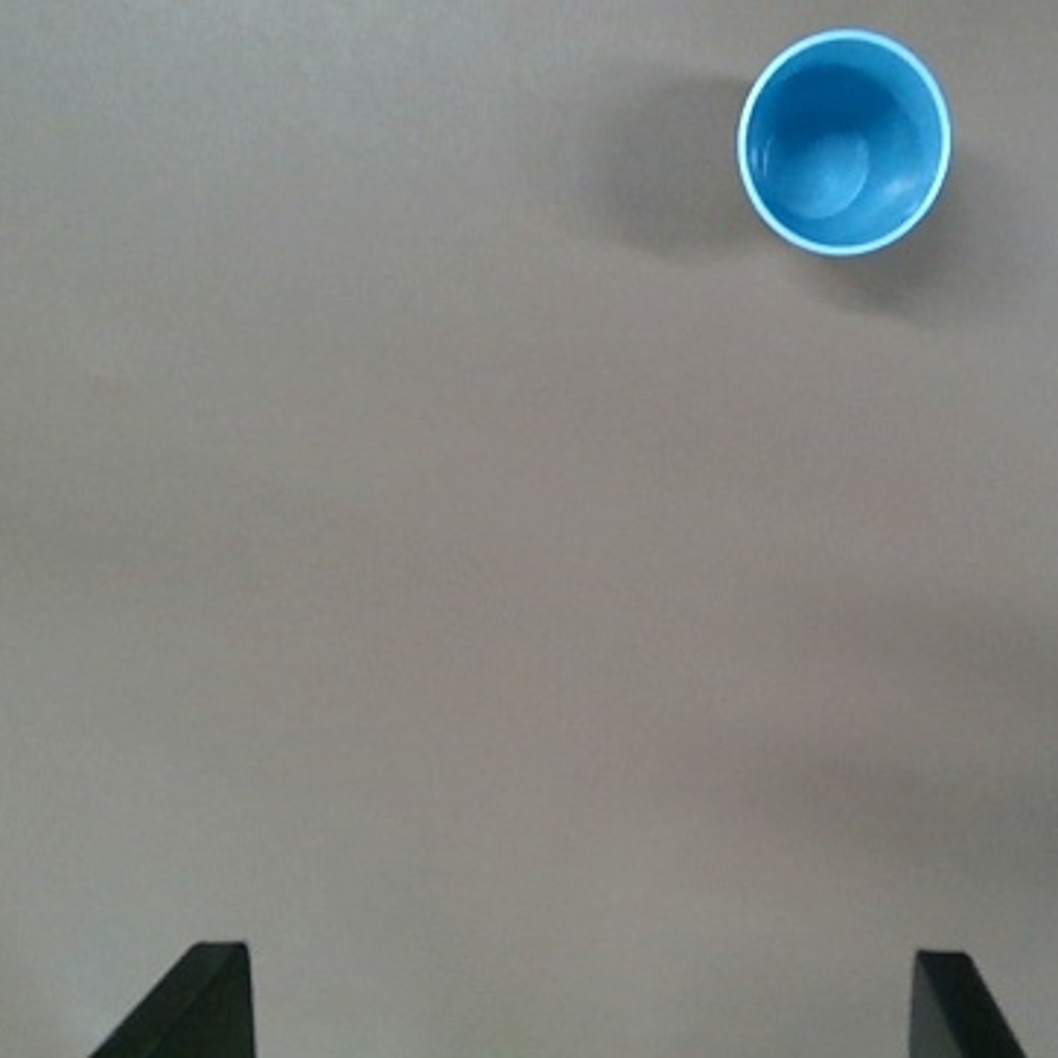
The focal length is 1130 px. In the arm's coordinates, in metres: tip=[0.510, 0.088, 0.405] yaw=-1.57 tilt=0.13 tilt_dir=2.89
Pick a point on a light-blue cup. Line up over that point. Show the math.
Light-blue cup: at (843, 135)
Going straight down, the gripper lands at: (662, 485)
Offset right in the image ≈ 0.084 m
Offset up in the image ≈ 0.161 m
Image right, in the arm's axes = (cos(yaw), sin(yaw)) = (cos(-1.57), sin(-1.57)) = (0.001, -1.000)
Image up, in the arm's axes = (-sin(yaw), cos(yaw)) = (1.000, 0.001)
Move = offset right · image right + offset up · image up = 0.084 · (0.001, -1.000) + 0.161 · (1.000, 0.001) = (0.161, -0.084) m
Target = tip + move = (0.510, 0.088) + (0.161, -0.084) = (0.671, 0.004) m
Distance to move = √(0.161² + (-0.084)²) = 0.182 m
Lined up already (within 0.02 m)? 0.182 ≥ 0.02, so no
